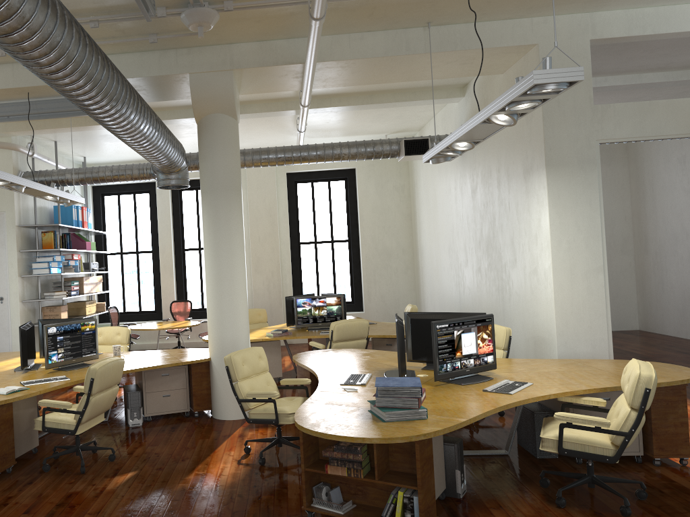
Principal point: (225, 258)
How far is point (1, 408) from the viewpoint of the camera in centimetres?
553

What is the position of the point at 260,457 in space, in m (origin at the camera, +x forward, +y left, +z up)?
(5.49, -0.32, -1.83)

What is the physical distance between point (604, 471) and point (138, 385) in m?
5.04

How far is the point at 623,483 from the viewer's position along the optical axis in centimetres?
465

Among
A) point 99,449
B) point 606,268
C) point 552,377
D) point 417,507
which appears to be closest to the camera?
point 417,507

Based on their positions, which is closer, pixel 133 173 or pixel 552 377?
pixel 552 377

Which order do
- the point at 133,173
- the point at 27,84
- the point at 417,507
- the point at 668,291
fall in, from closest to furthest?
the point at 417,507, the point at 27,84, the point at 133,173, the point at 668,291

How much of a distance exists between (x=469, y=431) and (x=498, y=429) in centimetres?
32

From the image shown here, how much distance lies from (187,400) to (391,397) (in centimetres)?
378

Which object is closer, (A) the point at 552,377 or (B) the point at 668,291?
(A) the point at 552,377

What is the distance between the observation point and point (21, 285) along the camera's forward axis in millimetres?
10635

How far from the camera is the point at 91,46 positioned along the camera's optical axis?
464cm

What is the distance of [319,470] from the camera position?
4228 mm

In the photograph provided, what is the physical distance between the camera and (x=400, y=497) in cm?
388

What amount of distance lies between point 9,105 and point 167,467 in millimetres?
4987

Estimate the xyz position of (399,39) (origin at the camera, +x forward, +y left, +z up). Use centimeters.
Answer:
(677, -197, 248)

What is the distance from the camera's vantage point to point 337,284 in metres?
21.5

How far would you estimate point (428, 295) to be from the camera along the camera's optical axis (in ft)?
40.4

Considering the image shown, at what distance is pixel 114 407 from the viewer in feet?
26.8

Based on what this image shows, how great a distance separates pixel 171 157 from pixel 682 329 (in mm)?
10522

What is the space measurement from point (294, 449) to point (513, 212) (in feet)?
13.8

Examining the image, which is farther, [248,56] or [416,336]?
[248,56]

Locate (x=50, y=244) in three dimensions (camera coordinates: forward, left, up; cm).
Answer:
(1098, 321, 27)
